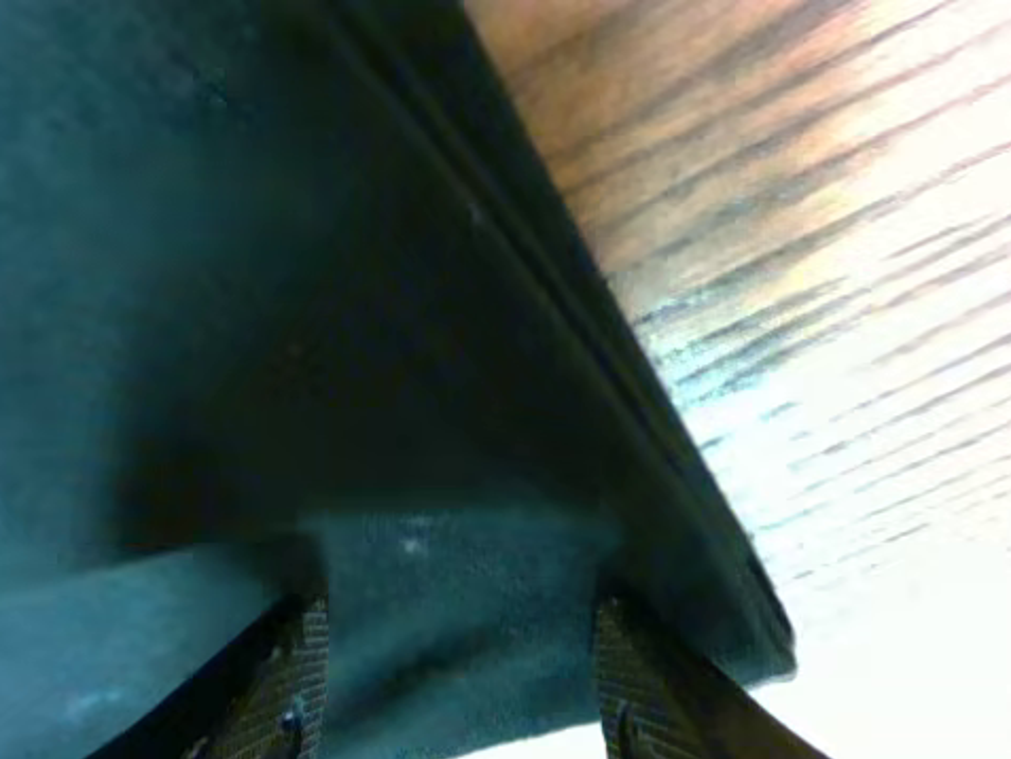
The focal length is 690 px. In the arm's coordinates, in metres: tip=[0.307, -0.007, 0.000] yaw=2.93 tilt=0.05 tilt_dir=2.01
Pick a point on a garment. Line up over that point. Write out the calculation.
Garment: at (217, 363)
Where the gripper would land: (455, 598)
Error right in the image ≈ -0.030 m
Error up in the image ≈ 0.038 m
Image right, in the arm's axes = (cos(yaw), sin(yaw)) = (cos(2.93), sin(2.93)) = (-0.978, 0.210)
Image up, in the arm's axes = (-sin(yaw), cos(yaw)) = (-0.210, -0.978)
Move = error right · image right + error up · image up = -0.030 · (-0.978, 0.210) + 0.038 · (-0.210, -0.978) = (0.021, -0.043) m
Goal = tip + move = (0.307, -0.007) + (0.021, -0.043) = (0.328, -0.050) m
Distance to move = √(0.021² + (-0.043)²) = 0.048 m
Lined up before moving (within 0.02 m)? 0.048 ≥ 0.02, so no
